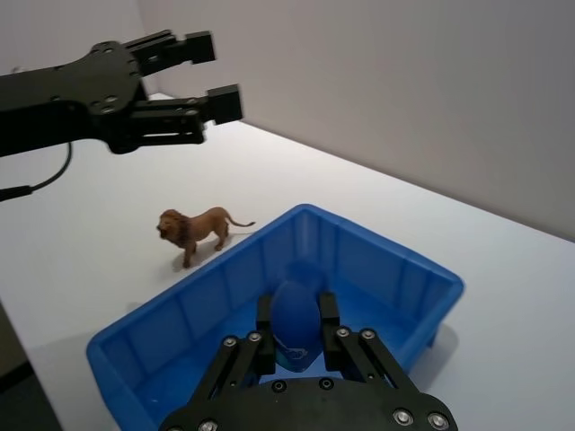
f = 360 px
- Report the point-to-point distance between the surface at <437, 373> and the surface at <119, 296>. In m, please.
- 0.326 m
- Work out how far the surface at <490, 337> is from the camera's viewpoint. In m, please.
- 0.320 m
- Is it more than 0.25 m from the camera to the surface at <119, 296>? Yes or no?
- Yes
- Camera distance of the surface at <39, 72> (m)?
- 0.203 m
- How far would I have to move to get from the surface at <329, 142> to the surface at <218, 180> in a straight line (m)?
- 0.206 m
- From this vantage point, how far off is the surface at <329, 142> (m)?
- 0.624 m
- Tell me the distance between the surface at <354, 49> and the surface at <39, 72>. In m, please.
- 0.423 m
- The surface at <218, 180> or the surface at <437, 373>, which one's closer?
- The surface at <437, 373>
